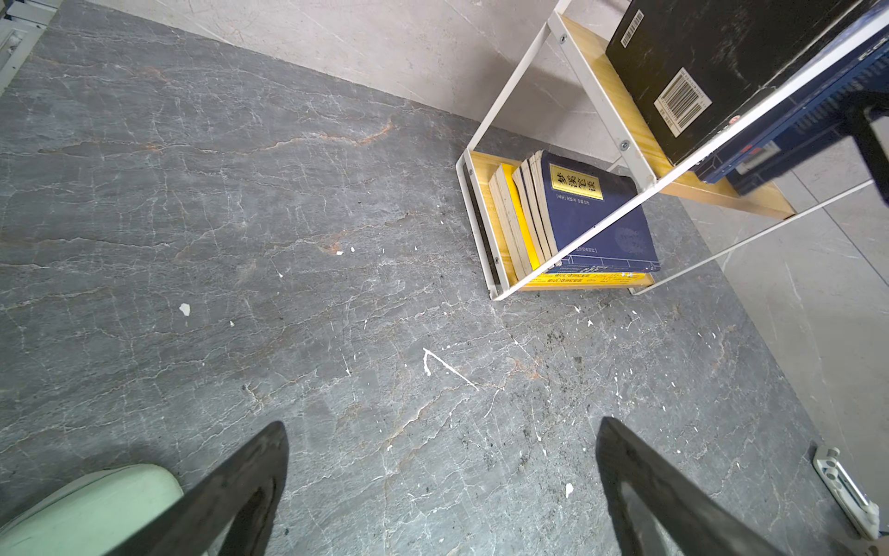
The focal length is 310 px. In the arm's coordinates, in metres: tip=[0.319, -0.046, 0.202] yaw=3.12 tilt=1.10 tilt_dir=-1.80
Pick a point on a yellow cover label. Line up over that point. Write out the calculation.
Yellow cover label: at (572, 182)
Spot straight below the gripper: (346, 472)
Offset right in the picture ~ 0.206 m
Offset up in the picture ~ 0.278 m
Picture right, in the arm's axes = (cos(yaw), sin(yaw)) = (cos(3.12), sin(3.12)) = (-1.000, 0.022)
Picture up, in the arm's axes = (-sin(yaw), cos(yaw)) = (-0.022, -1.000)
Move = offset right * picture right + offset up * picture up = 0.206 * (-1.000, 0.022) + 0.278 * (-0.022, -1.000) = (-0.212, -0.273) m
New position = tip + move = (0.319, -0.046) + (-0.212, -0.273) = (0.107, -0.319) m
Distance to move = sqrt((-0.212)**2 + (-0.273)**2) = 0.346 m
Already lined up (within 0.02 m)? 0.346 >= 0.02, so no
